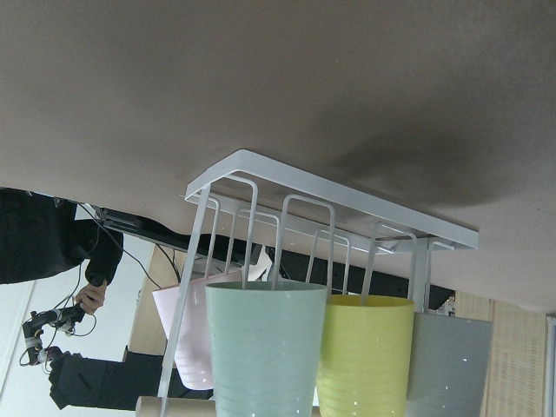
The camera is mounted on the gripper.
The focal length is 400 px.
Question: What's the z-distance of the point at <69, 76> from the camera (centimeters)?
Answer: 20.0

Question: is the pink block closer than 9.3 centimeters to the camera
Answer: not in this picture

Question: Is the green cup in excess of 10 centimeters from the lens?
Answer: yes

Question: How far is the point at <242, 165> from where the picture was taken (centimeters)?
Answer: 25.2

